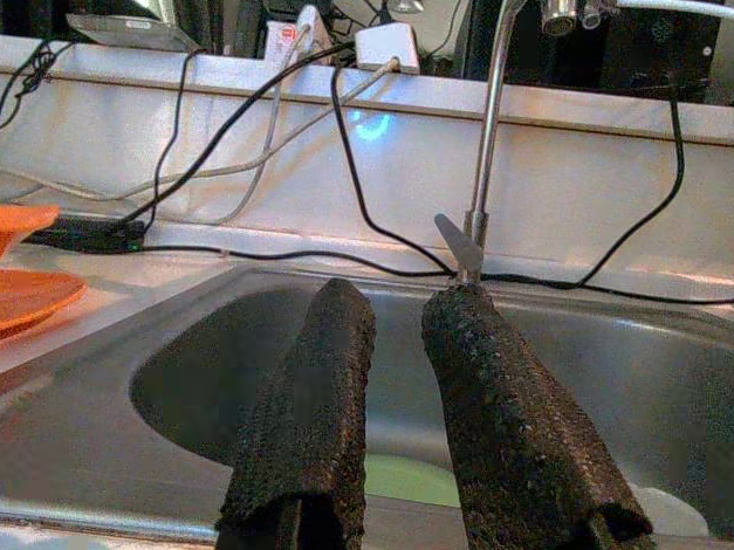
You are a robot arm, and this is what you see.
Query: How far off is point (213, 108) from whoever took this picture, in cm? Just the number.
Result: 56.0
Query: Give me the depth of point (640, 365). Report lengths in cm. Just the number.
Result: 46.8
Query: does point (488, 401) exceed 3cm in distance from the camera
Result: yes
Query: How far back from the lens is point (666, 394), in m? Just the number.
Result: 0.449
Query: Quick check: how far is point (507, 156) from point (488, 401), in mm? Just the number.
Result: 547
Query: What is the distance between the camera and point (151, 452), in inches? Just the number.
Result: 6.4
